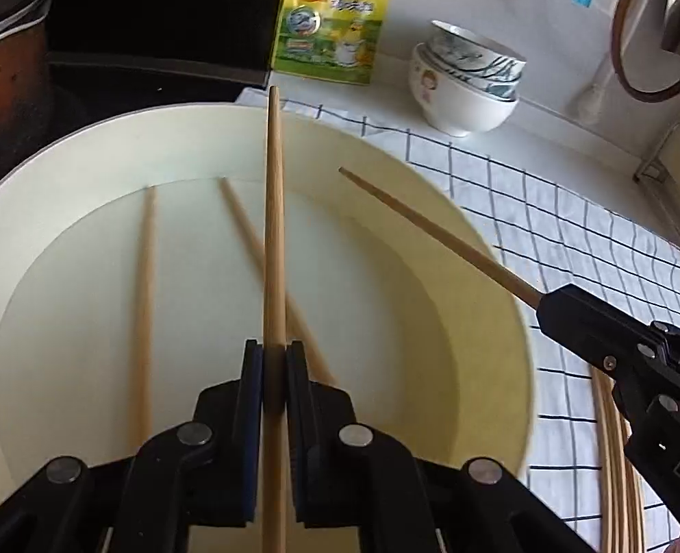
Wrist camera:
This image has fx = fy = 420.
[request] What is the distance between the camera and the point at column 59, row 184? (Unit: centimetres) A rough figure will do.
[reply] Roughly 20cm.
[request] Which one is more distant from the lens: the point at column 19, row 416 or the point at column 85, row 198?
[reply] The point at column 85, row 198.
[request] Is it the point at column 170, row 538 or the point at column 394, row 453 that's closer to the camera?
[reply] The point at column 170, row 538.
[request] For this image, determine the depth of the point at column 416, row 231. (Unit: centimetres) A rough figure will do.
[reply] Roughly 27cm.
